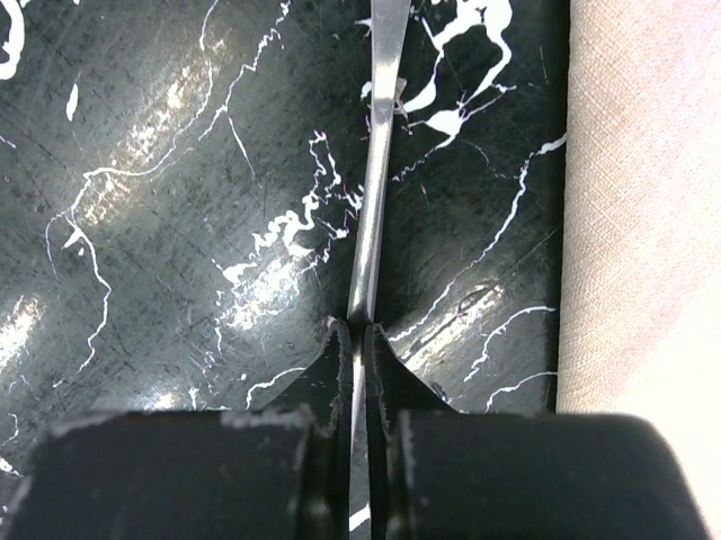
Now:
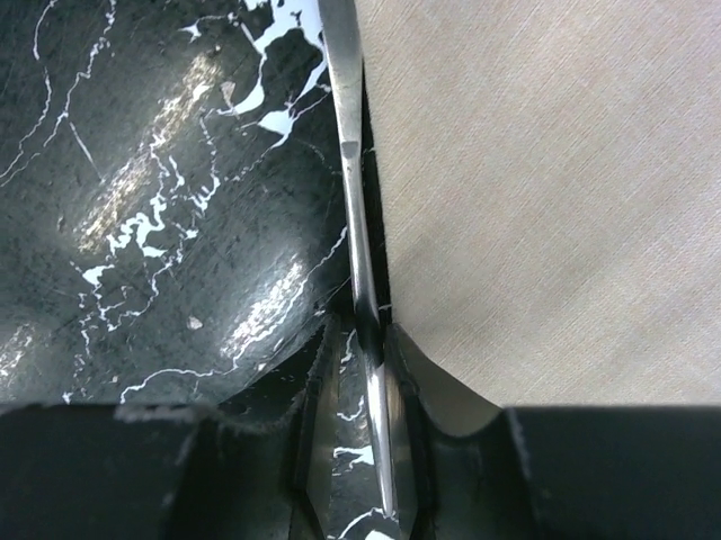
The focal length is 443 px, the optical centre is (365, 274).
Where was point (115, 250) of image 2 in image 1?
[260, 248]
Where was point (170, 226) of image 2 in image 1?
[320, 225]
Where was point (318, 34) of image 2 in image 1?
[501, 31]
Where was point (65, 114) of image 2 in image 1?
[225, 108]
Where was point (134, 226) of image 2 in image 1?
[282, 224]
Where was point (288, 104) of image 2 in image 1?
[460, 103]
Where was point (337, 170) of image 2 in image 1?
[500, 173]
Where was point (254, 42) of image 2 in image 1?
[432, 38]
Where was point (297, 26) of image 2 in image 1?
[481, 22]
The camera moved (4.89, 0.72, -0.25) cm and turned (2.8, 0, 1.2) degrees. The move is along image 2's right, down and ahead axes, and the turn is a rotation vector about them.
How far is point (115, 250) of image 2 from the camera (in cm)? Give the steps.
In image 1: (260, 248)
Lens distortion: small
Without the rotation = (260, 248) rotated by (-2.8, 0, -1.2) degrees = (260, 272)
Shift in x = 260 − 115 = 145 px
Pixels from centre = 260 − 365 = -105 px
Depth = (focal length × move right − pixels from centre × move ahead) / shift = (443 × 4.89 − (-105) × (-0.25)) / 145 = (2166.27 − 26.25) / 145 = 2140.02 / 145 = 14.8 cm
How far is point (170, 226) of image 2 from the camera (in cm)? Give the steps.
In image 1: (320, 225)
Lens distortion: small
Without the rotation = (320, 225) rotated by (-2.8, 0, -1.2) degrees = (319, 248)
Shift in x = 319 − 170 = 149 px
Pixels from centre = 319 − 365 = -46 px
Depth = (focal length × move right − pixels from centre × move ahead) / shift = (443 × 4.89 − (-46) × (-0.25)) / 149 = (2166.27 − 11.5) / 149 = 2154.77 / 149 = 14.5 cm
